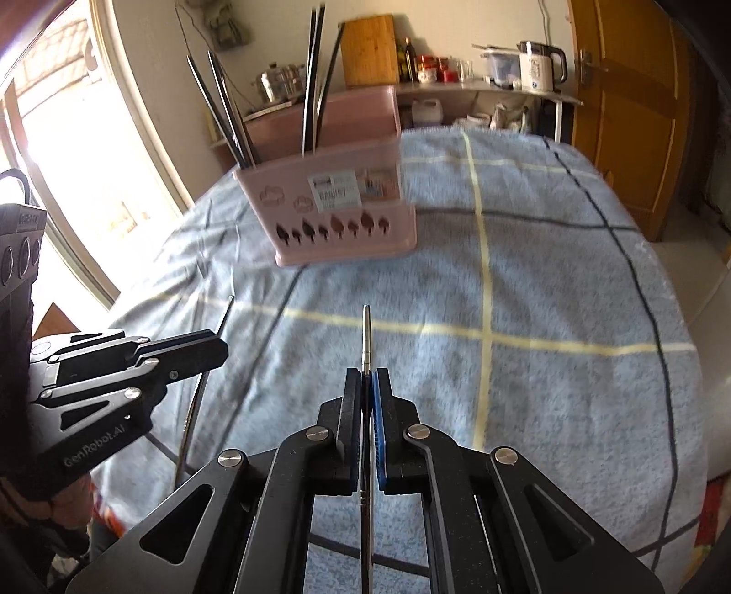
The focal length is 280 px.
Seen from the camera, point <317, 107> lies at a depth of 191 millimeters.
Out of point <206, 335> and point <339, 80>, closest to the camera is point <206, 335>.
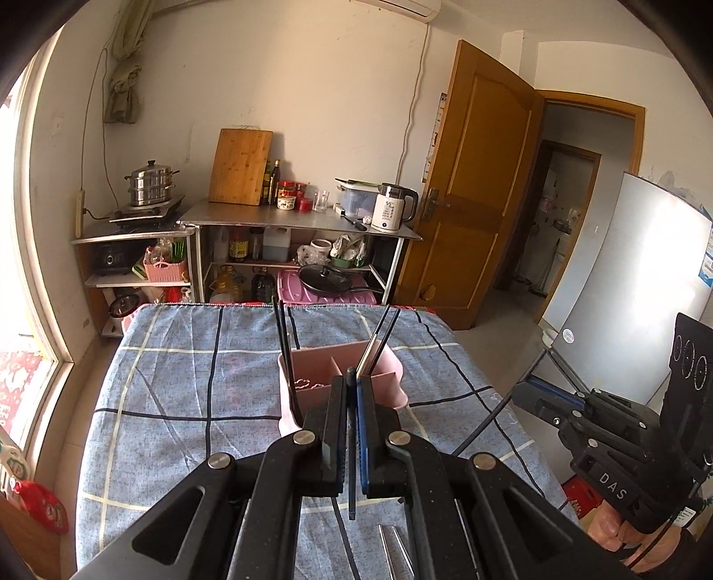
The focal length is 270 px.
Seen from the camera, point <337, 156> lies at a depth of 1445 millimeters.
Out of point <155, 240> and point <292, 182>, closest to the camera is point <155, 240>.
